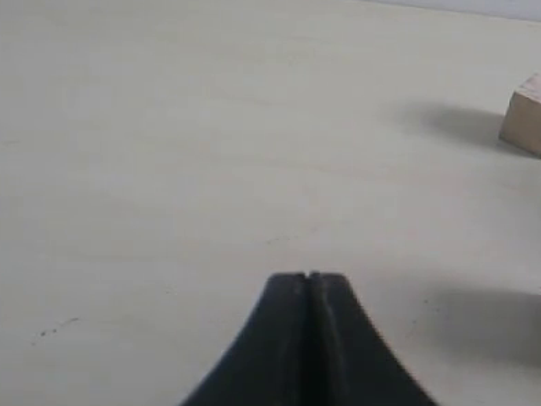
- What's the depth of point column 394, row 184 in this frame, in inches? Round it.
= 17
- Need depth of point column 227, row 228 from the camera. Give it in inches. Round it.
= 15
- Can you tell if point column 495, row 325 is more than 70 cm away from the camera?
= Nope
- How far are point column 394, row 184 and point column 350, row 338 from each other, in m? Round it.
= 0.35
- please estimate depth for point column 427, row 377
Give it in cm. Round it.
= 32
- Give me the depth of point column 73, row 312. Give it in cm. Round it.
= 34
